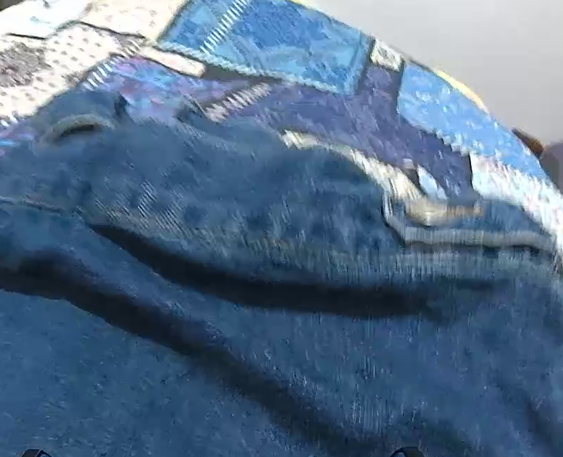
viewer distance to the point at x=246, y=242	5 in
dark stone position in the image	No dark stone in this image
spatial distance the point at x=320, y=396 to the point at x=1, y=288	5 in
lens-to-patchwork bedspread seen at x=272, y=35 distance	21 in
